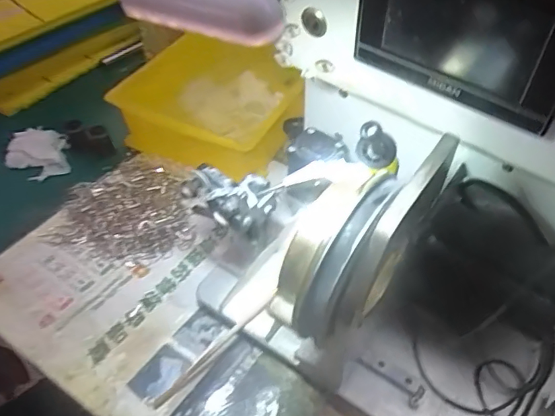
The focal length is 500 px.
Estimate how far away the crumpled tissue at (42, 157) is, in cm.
55.7
